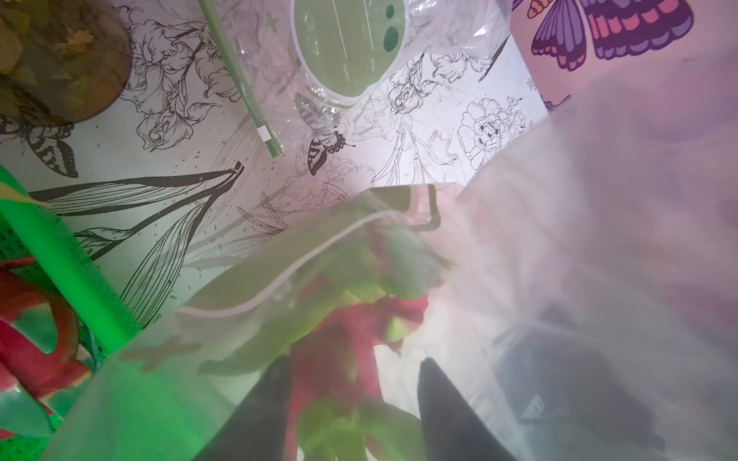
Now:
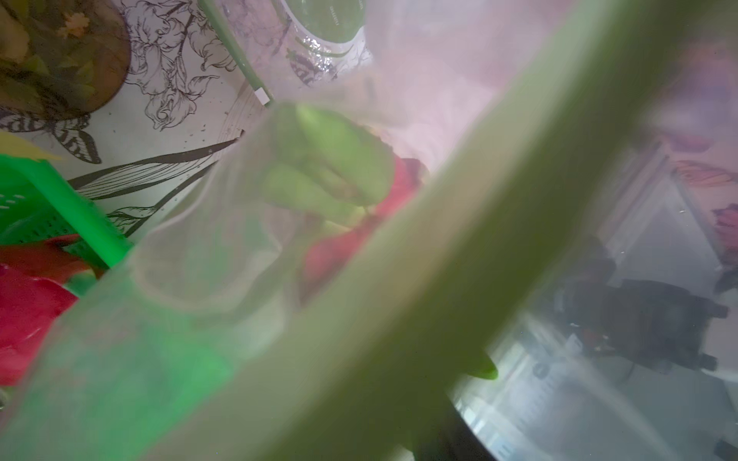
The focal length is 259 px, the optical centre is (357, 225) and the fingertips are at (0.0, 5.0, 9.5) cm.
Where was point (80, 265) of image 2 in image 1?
[34, 297]
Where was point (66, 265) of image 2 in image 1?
[18, 297]
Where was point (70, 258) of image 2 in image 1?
[23, 287]
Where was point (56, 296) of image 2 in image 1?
[0, 335]
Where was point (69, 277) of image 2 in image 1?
[20, 313]
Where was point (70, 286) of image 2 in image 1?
[20, 324]
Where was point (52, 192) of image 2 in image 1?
[17, 216]
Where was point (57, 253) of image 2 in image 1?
[7, 280]
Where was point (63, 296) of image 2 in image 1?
[9, 337]
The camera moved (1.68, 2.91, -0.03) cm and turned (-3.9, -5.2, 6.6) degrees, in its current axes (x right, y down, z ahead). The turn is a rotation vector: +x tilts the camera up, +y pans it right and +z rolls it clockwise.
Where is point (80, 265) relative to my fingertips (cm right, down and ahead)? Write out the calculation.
Same point in image 1: (34, 297)
Lens distortion: small
Without the rotation = (34, 297) rotated by (3.9, 5.2, -6.6) degrees = (101, 303)
Parallax in y = 303 - 265 = 38 px
Pixels from centre = 303 - 225 = 78 px
Depth = (focal length * move down - pixels from centre * move ahead) / parallax = (259 * 2.91 - 78 * (-0.03)) / 38 = (753.69 - (-2.34)) / 38 = 756.03 / 38 = 19.9 cm
Right of the camera: about -21.4 cm
Down from the camera: about 2.9 cm
Offset = (right, down, depth) - fingertips = (-21.4, 2.9, 19.9) - (0.0, 5.0, 9.5) = (-21.4, -2.1, 10.4) cm
Between the fingers? no
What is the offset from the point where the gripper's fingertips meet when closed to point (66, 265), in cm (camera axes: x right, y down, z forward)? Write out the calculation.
Same point in image 1: (18, 297)
Lens distortion: small
Without the rotation = (18, 297) rotated by (3.9, 5.2, -6.6) degrees = (89, 305)
Parallax in y = 305 - 265 = 40 px
Pixels from centre = 305 - 225 = 80 px
Depth = (focal length * move down - pixels from centre * move ahead) / parallax = (259 * 2.91 - 80 * (-0.03)) / 40 = (753.69 - (-2.4)) / 40 = 756.09 / 40 = 18.9 cm
Right of the camera = (x - centre x) * depth / focal length = (66 - 357) * 18.9 / 259 = -21.2 cm
Down from the camera = (y - centre y) * depth / focal length = (265 - 225) * 18.9 / 259 = 2.9 cm
Offset = (right, down, depth) - fingertips = (-21.2, 2.9, 18.9) - (0.0, 5.0, 9.5) = (-21.2, -2.1, 9.4) cm
Between the fingers? no
